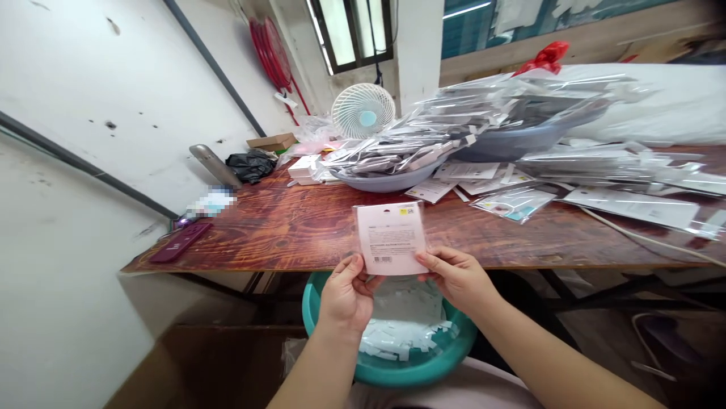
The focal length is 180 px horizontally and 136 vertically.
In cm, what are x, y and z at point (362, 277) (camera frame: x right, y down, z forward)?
(1.3, 15.5, 28.4)

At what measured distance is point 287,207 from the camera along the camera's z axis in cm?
57.5

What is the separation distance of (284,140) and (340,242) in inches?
32.56

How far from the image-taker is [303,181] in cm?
67.9

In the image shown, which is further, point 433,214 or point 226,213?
point 226,213

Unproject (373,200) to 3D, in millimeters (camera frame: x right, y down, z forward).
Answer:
(53, -14, 509)

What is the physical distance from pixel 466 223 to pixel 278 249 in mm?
427

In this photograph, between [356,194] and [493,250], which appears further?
[356,194]

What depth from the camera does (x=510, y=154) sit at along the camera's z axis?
458 millimetres

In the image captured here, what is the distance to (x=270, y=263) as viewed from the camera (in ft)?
1.281

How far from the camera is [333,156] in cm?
53.4

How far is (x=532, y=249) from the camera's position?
0.980ft

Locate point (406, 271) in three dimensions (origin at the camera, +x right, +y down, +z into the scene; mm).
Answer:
(71, 123, 246)

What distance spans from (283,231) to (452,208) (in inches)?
17.04

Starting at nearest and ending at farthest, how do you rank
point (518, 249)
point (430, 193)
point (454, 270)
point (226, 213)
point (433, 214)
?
point (454, 270)
point (518, 249)
point (433, 214)
point (430, 193)
point (226, 213)

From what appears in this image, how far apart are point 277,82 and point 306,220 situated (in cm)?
144.6

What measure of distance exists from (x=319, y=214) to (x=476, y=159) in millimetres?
525

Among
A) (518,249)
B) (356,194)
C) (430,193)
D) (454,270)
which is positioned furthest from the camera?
(356,194)

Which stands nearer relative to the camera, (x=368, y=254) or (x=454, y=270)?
(x=454, y=270)

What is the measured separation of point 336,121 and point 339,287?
0.622 metres

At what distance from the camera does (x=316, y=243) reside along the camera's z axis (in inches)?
16.15

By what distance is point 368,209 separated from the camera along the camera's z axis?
0.856ft

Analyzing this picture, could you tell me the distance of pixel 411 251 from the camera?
0.785 feet
